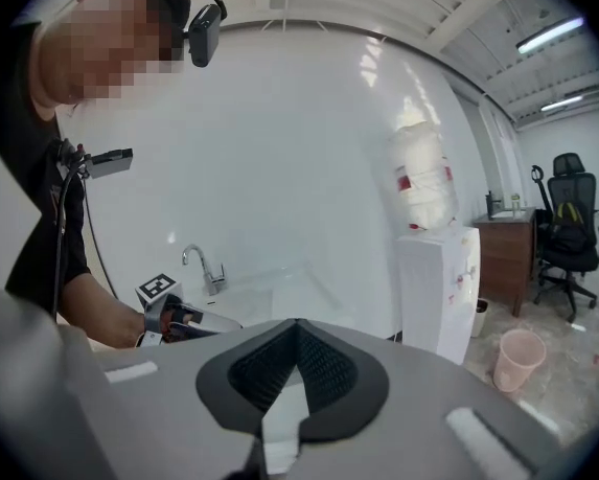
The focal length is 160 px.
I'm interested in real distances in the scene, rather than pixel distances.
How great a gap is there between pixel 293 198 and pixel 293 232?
181 mm

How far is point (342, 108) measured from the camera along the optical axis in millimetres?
834

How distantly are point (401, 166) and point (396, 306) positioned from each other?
0.891 m

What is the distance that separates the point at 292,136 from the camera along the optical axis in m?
0.798

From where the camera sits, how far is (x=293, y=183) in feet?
2.658

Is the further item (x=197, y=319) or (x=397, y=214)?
(x=397, y=214)

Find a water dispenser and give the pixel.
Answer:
(440, 282)

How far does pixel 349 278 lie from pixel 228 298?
65.8 centimetres

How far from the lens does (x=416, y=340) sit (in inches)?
25.16

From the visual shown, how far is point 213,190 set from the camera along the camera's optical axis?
747 mm

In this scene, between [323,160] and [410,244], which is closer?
[410,244]

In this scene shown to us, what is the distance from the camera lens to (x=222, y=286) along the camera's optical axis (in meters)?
0.748

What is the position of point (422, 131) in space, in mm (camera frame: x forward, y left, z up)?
(486, -512, 457)

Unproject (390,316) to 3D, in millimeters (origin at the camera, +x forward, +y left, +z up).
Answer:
(939, -632, -526)

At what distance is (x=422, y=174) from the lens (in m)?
0.527

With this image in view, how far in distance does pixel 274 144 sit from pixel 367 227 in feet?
2.302

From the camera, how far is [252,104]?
75.1 centimetres

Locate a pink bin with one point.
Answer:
(517,360)

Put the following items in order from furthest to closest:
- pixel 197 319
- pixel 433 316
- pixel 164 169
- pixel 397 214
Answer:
pixel 397 214, pixel 164 169, pixel 433 316, pixel 197 319
